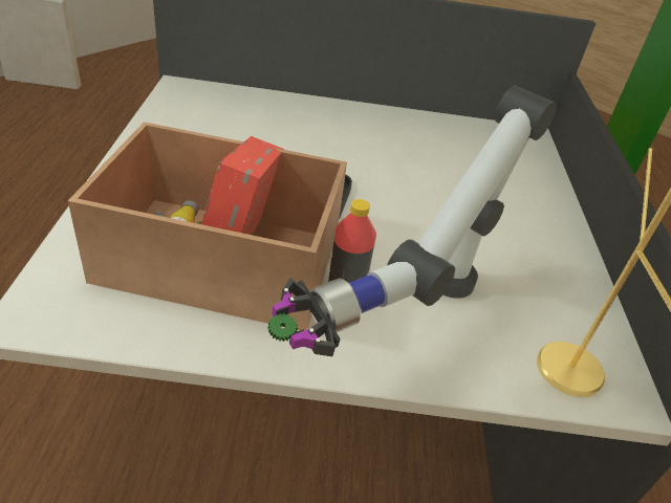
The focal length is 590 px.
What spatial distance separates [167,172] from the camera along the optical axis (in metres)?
1.129

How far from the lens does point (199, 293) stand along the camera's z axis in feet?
3.129

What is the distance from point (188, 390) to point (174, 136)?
1008 millimetres

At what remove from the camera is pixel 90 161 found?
2.714 meters

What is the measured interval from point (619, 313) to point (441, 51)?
799mm

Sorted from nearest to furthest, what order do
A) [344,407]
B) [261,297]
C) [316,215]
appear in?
1. [261,297]
2. [316,215]
3. [344,407]

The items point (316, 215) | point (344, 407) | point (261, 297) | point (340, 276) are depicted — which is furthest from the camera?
point (344, 407)

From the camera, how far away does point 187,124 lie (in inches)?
56.07

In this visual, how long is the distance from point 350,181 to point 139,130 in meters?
0.446

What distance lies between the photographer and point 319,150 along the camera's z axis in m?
1.399

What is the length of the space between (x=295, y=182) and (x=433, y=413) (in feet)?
1.556

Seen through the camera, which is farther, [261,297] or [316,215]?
[316,215]

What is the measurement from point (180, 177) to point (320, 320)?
0.552 meters

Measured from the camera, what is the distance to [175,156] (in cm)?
110.2

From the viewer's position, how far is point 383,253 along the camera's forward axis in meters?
1.136

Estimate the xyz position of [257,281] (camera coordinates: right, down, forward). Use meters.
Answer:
(-0.120, 0.046, 0.911)

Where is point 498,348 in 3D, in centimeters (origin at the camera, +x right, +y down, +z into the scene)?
(27.1, 16.1, 98.1)

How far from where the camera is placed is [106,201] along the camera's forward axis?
980 millimetres

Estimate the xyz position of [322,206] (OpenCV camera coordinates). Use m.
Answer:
(-0.025, -0.084, 1.110)

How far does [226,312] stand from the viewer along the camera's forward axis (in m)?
0.970

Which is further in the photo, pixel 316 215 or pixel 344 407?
pixel 344 407

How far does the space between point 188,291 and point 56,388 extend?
109.0 centimetres
